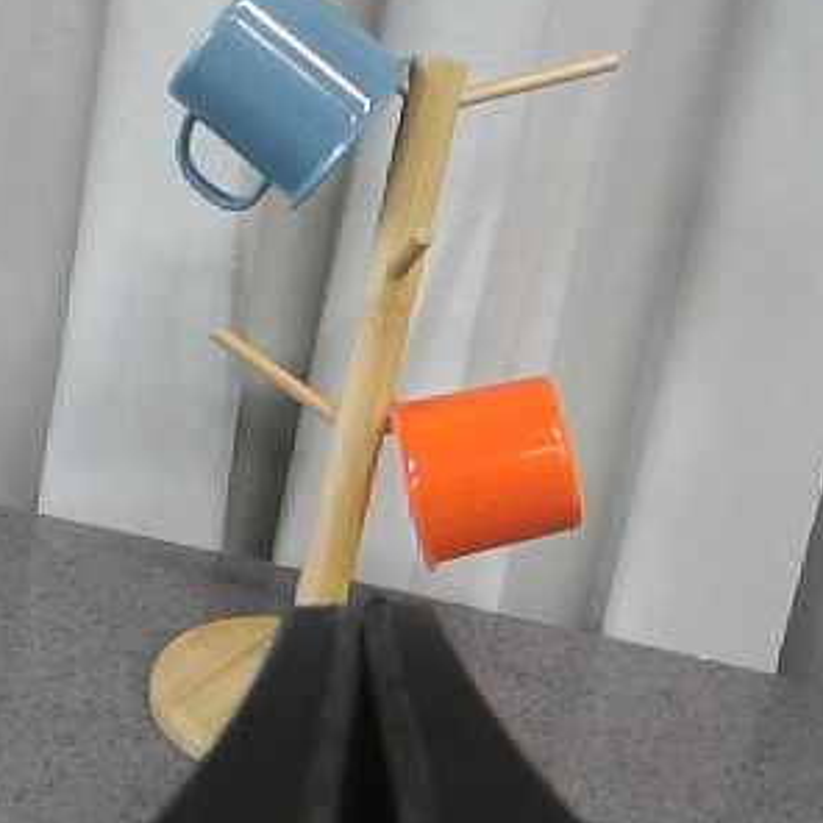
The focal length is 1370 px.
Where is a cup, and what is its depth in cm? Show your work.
Location: (287, 79)
Endpoints: (198, 45), (343, 158)
Size in the image = √((343 − 198)² + (158 − 45)²) = 184 px
Physical size ≈ 6.7 cm
Depth = focal length × physical size / size in the image = 1370 × 6.7 / 184 = 49.9 cm
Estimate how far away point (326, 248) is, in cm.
73.4
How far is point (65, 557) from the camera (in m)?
0.698
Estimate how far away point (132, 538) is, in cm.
73.4
